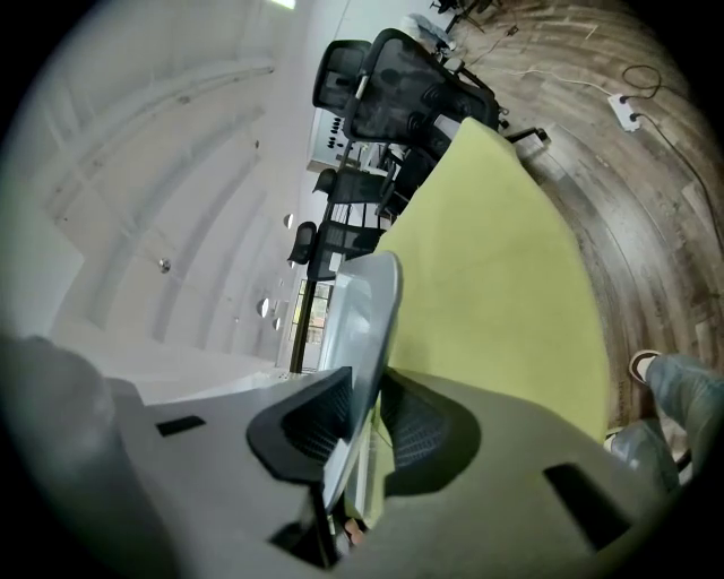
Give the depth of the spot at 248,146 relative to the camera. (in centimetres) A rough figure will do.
It's about 308 centimetres away.
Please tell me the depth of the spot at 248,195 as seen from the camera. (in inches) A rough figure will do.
It's 153 inches away.
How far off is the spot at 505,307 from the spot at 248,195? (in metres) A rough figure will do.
Estimated: 5.61 metres.
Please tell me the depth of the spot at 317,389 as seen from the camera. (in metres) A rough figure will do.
Its depth is about 0.08 metres.
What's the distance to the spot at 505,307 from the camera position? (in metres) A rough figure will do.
Approximately 0.15 metres.
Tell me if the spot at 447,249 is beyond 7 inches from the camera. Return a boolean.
True
